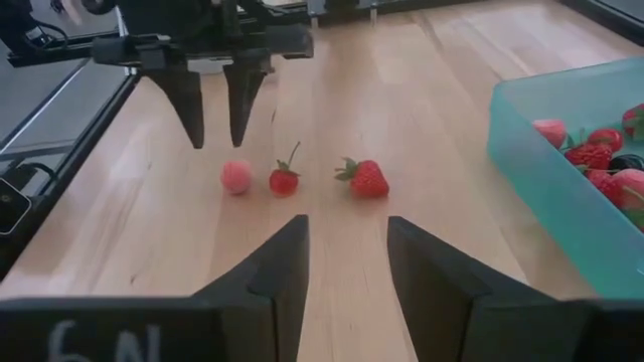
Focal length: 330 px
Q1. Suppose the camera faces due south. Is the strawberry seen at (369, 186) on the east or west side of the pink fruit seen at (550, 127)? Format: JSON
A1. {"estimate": "east"}

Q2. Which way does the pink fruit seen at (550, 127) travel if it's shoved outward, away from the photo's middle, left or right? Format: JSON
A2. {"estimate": "right"}

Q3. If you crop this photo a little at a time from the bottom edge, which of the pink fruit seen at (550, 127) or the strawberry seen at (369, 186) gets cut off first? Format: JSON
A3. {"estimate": "the strawberry"}

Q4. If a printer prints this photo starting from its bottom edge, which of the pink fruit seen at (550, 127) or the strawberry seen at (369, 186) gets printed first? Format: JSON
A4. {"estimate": "the strawberry"}

